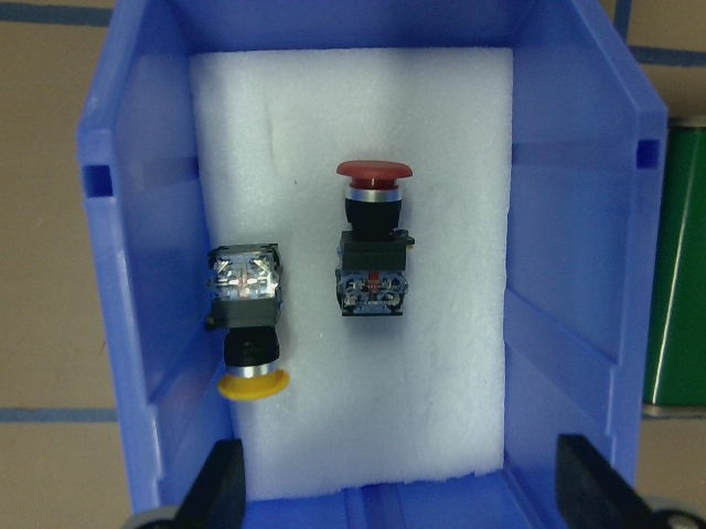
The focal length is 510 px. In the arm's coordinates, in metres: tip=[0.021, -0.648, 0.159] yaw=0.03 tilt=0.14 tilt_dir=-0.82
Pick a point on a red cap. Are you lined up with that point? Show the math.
Red cap: pixel (368, 173)
Spot straight below the gripper: (356, 319)
Offset right in the image ≈ 0.004 m
Offset up in the image ≈ 0.082 m
Image right, in the arm's axes = (cos(yaw), sin(yaw)) = (cos(0.03), sin(0.03)) = (1.000, 0.030)
Image up, in the arm's axes = (-sin(yaw), cos(yaw)) = (-0.030, 1.000)
Move = offset right × image right + offset up × image up = 0.004 × (1.000, 0.030) + 0.082 × (-0.030, 1.000) = (0.002, 0.082) m
New position = tip + move = (0.021, -0.648) + (0.002, 0.082) = (0.023, -0.566) m
Distance to move = √(0.002² + 0.082²) = 0.082 m
Lined up (within 0.02 m)? 0.082 ≥ 0.02, so no
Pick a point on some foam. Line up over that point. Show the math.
Foam: pixel (393, 399)
Spot straight below the gripper: (356, 319)
Offset right in the image ≈ 0.021 m
Offset up in the image ≈ -0.051 m
Image right, in the arm's axes = (cos(yaw), sin(yaw)) = (cos(0.03), sin(0.03)) = (1.000, 0.030)
Image up, in the arm's axes = (-sin(yaw), cos(yaw)) = (-0.030, 1.000)
Move = offset right × image right + offset up × image up = 0.021 × (1.000, 0.030) + (-0.051) × (-0.030, 1.000) = (0.023, -0.050) m
New position = tip + move = (0.021, -0.648) + (0.023, -0.050) = (0.044, -0.698) m
Distance to move = √(0.023² + (-0.050)²) = 0.055 m
Lined up before the move (within 0.02 m)? 0.055 ≥ 0.02, so no
